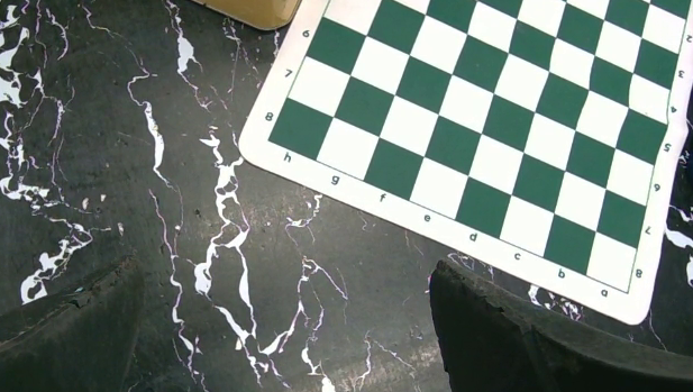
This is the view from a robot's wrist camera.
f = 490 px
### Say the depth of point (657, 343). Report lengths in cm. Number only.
38.9

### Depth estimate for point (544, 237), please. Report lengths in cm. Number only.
38.3

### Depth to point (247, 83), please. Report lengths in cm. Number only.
35.0

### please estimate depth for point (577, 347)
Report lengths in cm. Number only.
8.3

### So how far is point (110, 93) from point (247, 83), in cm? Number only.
9.6

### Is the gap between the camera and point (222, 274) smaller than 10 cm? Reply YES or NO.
NO.

